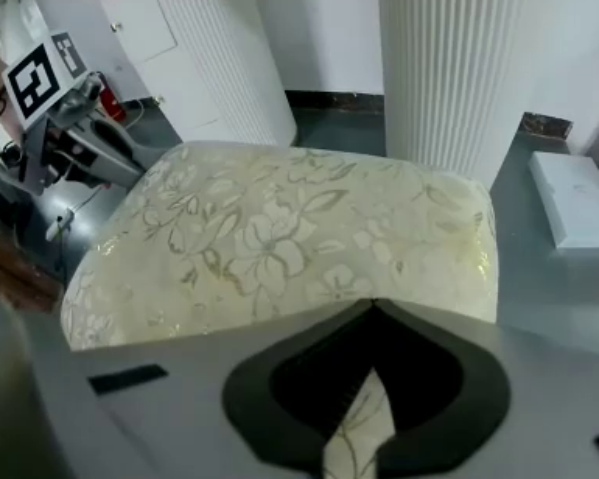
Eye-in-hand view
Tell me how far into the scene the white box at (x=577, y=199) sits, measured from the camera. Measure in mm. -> 354 millimeters
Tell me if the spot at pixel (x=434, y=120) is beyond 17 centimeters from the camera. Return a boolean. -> true
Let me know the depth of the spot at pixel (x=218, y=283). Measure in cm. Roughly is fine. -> 15 centimeters
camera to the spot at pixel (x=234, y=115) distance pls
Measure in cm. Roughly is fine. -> 63 centimeters
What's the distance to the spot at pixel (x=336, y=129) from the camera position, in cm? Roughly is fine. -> 85 centimeters
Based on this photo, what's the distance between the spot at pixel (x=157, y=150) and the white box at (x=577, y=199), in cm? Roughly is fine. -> 182 centimeters
